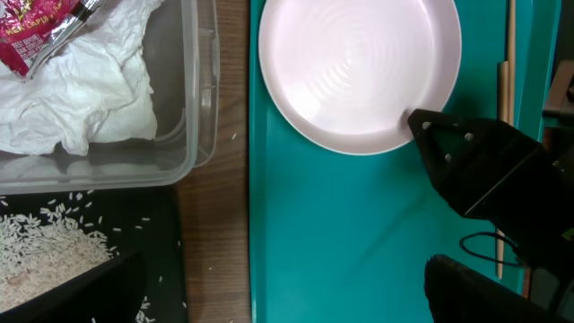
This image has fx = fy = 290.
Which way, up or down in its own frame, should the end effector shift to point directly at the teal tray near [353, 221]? down
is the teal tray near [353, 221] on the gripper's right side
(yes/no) yes
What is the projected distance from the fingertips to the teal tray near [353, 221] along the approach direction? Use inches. about 6.8 inches
